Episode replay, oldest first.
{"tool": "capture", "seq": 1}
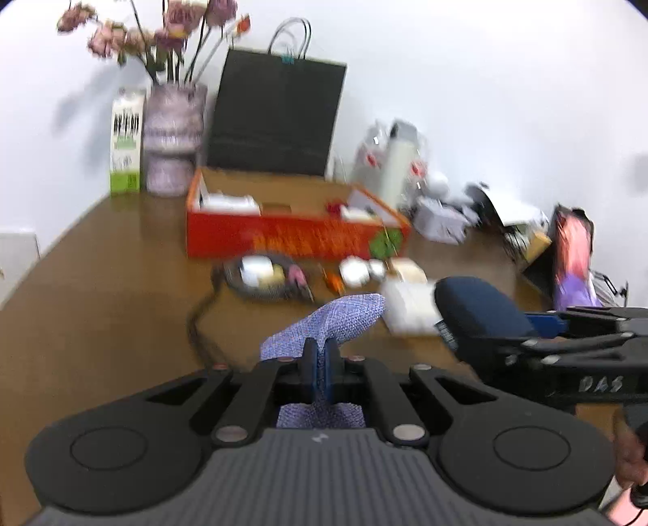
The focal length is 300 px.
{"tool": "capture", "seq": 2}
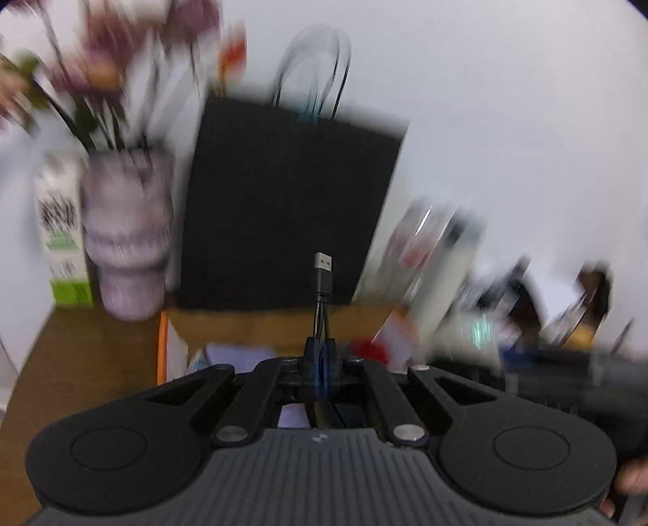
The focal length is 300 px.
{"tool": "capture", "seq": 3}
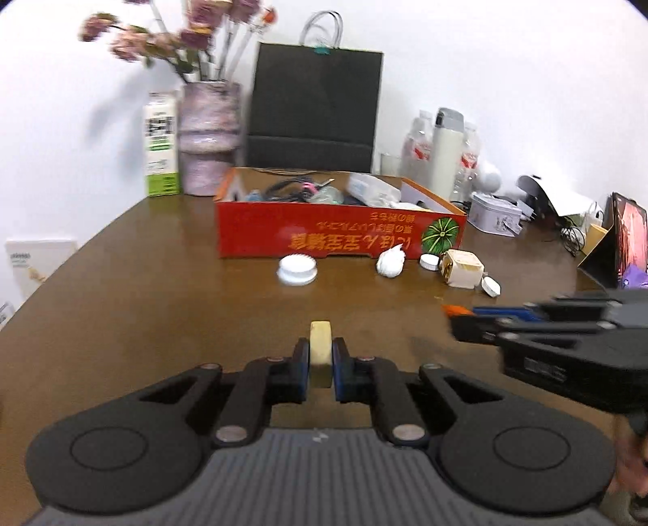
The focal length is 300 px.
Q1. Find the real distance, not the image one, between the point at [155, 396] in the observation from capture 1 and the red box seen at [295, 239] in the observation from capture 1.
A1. About 334 mm.

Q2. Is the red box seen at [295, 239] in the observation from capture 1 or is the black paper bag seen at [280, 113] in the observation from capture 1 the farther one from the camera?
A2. The black paper bag, it's more distant.

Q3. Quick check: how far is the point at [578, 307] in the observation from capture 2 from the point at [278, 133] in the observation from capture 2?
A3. It's about 876 mm.

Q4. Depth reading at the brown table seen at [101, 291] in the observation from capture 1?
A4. Maybe 277 mm.

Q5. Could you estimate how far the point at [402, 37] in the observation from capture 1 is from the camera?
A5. About 579 mm.

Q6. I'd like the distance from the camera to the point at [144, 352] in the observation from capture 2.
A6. The camera is 339 mm from the point at [144, 352] in the observation from capture 2.

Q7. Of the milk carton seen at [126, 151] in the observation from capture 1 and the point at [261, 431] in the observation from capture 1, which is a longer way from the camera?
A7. The farther one is the milk carton seen at [126, 151] in the observation from capture 1.

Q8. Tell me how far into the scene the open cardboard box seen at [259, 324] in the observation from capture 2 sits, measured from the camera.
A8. About 367 mm from the camera.

